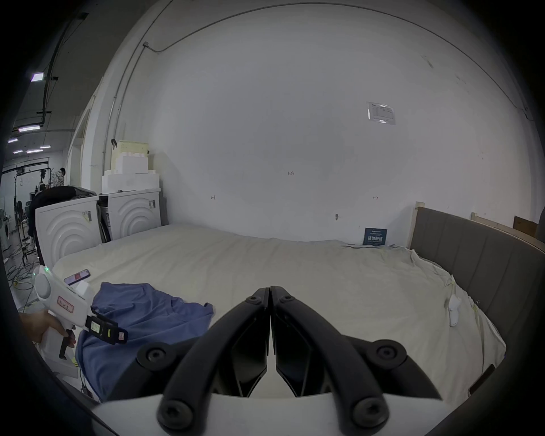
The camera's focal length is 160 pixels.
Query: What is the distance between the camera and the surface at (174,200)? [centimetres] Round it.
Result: 143 cm
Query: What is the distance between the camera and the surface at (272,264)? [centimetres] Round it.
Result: 73 cm
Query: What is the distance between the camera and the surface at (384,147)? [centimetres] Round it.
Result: 89 cm
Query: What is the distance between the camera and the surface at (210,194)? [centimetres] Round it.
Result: 130 cm
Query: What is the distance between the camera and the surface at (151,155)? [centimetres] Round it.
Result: 145 cm
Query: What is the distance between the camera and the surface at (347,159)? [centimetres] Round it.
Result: 98 cm
